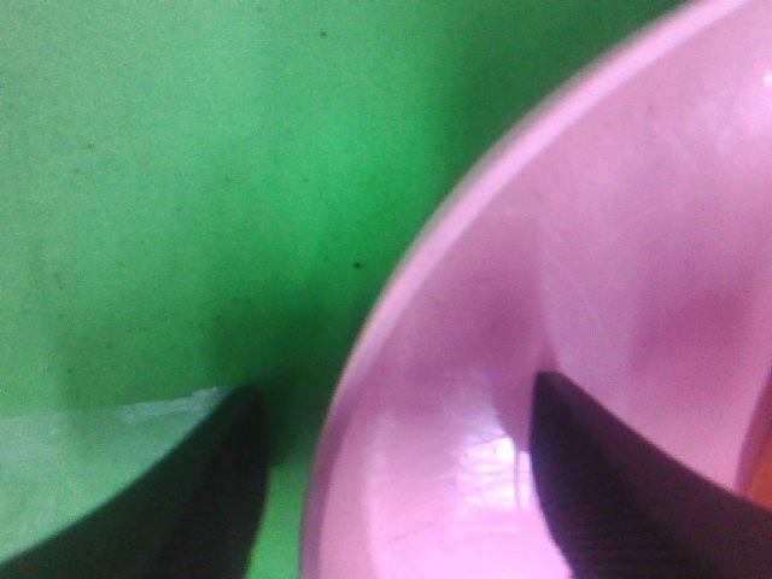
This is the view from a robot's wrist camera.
Input: In the wrist-mounted camera's picture, how far above or below the tool's aim does the pink plate @ 578,241 appear?
Output: Up: 3.7 cm
Input: Do we move right or left to line up with the pink plate @ 578,241?
Output: Right
